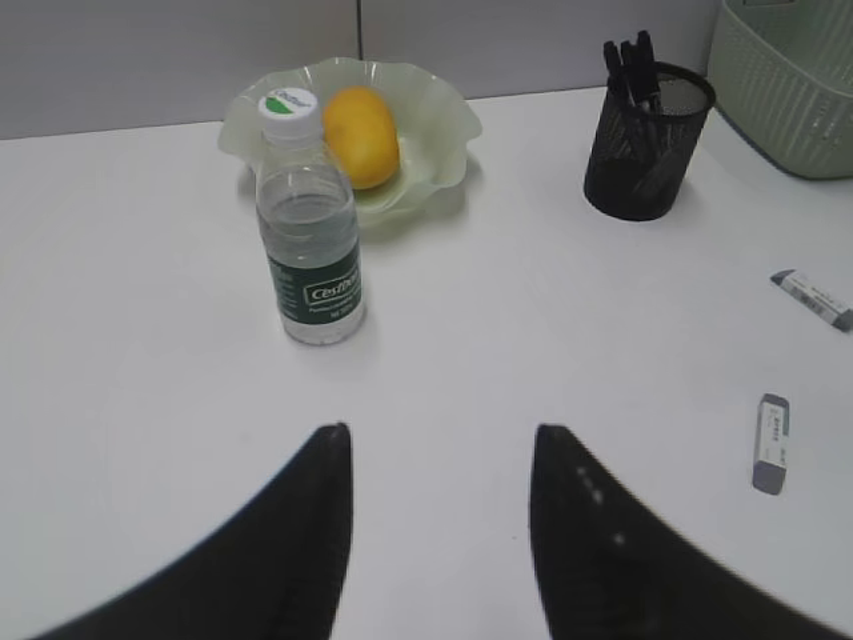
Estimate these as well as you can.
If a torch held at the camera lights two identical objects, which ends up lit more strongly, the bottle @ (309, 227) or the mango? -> The bottle.
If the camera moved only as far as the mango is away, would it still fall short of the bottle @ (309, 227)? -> No.
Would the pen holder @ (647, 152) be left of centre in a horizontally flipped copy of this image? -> Yes.
